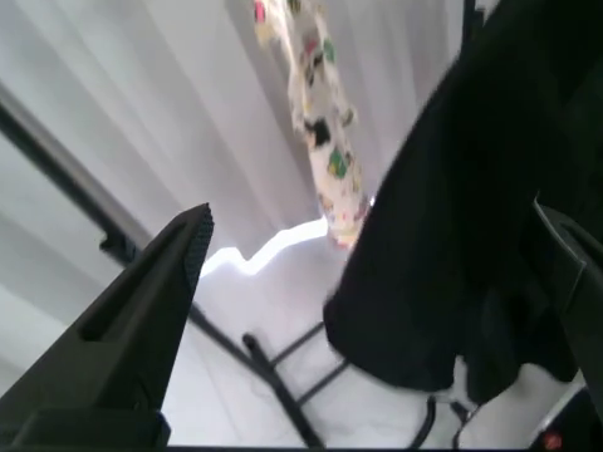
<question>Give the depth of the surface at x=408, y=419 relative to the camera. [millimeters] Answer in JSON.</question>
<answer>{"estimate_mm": 984}</answer>
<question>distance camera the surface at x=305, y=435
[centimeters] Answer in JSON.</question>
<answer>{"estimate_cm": 100.5}</answer>
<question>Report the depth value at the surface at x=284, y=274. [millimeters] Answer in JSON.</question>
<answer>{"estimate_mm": 1287}</answer>
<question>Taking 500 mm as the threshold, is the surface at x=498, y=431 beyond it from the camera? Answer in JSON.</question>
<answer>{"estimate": true}</answer>
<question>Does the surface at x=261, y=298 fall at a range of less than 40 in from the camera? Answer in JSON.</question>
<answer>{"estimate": false}</answer>
